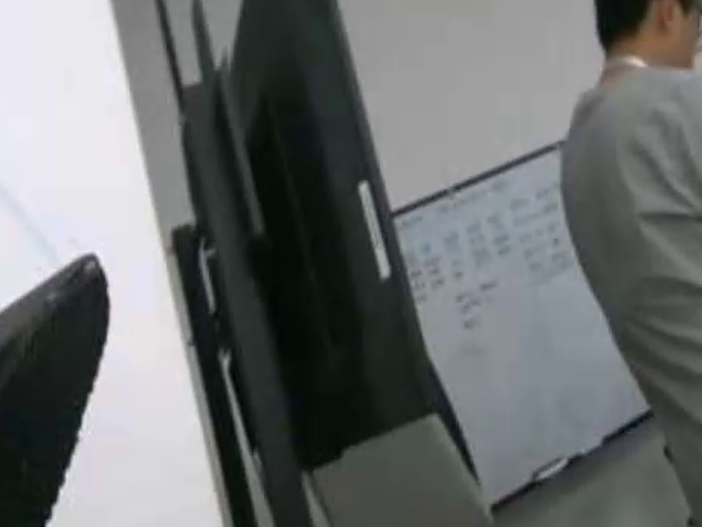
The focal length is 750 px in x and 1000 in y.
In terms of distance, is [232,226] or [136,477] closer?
[136,477]

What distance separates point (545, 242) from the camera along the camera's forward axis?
2.873 meters

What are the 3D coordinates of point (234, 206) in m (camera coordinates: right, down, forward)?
(-0.144, -0.052, 0.917)

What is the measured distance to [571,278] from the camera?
9.417 ft

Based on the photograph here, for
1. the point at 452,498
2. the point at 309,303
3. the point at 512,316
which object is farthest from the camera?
the point at 512,316

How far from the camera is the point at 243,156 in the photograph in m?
0.921

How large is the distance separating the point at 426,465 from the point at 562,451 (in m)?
1.193

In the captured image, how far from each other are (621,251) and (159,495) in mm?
892

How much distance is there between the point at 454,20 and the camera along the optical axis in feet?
10.577

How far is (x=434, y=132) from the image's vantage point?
3.116m

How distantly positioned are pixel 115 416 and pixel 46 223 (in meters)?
0.159

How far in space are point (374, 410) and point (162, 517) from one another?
0.737 ft

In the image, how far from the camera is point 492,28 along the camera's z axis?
10.704 ft

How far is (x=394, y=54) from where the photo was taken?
10.269 ft

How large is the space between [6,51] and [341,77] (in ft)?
1.143

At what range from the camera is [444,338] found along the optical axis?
2724mm

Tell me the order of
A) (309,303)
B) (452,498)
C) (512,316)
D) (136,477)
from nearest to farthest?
1. (136,477)
2. (309,303)
3. (452,498)
4. (512,316)

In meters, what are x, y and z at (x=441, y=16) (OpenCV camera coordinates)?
(0.405, -0.817, 3.211)

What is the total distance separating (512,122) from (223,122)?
2457 mm

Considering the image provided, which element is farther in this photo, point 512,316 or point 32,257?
point 512,316

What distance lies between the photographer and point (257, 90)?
0.993 metres

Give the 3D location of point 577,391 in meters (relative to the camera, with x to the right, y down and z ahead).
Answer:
(0.863, 0.364, 2.836)
